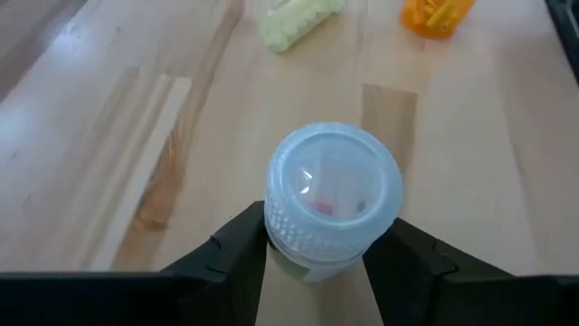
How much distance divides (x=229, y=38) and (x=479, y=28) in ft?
0.559

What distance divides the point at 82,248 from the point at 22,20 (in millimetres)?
152

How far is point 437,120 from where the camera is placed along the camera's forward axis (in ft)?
0.525

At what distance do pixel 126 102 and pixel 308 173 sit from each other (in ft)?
0.399

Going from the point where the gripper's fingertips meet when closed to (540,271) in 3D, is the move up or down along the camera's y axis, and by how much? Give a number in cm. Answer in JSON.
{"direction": "down", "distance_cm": 2.7}

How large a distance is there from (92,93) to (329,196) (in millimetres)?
145

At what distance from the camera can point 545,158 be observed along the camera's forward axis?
154 millimetres

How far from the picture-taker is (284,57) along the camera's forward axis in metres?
0.174

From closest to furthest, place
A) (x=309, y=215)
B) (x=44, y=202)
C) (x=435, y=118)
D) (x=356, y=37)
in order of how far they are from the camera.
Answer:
(x=309, y=215) → (x=44, y=202) → (x=435, y=118) → (x=356, y=37)

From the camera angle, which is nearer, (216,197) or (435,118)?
(216,197)

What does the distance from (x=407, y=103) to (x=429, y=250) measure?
4.52 inches

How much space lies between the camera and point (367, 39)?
187mm

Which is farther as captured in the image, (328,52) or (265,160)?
(328,52)

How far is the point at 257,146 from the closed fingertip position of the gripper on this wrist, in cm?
5.3

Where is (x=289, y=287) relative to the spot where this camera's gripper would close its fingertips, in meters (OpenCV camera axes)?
(-0.011, 0.030, 0.007)

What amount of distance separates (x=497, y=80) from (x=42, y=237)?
0.818 ft

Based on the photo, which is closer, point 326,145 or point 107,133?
point 326,145

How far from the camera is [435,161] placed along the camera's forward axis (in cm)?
14.8

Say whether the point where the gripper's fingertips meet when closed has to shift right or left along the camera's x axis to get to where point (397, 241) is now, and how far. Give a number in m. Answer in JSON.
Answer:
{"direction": "right", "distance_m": 0.017}

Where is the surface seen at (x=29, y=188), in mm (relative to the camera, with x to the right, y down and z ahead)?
(-115, 10, 127)

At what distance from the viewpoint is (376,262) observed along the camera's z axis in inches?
3.44

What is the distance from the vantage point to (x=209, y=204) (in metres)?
0.130

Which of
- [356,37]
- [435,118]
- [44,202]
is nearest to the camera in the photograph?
[44,202]

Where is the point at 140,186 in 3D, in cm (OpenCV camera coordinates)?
(-6.8, 0.9, 13.1)

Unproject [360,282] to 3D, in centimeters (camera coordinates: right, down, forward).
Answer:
(2.8, 4.8, 11.9)

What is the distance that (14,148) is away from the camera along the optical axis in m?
0.136

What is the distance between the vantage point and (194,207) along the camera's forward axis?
129 millimetres
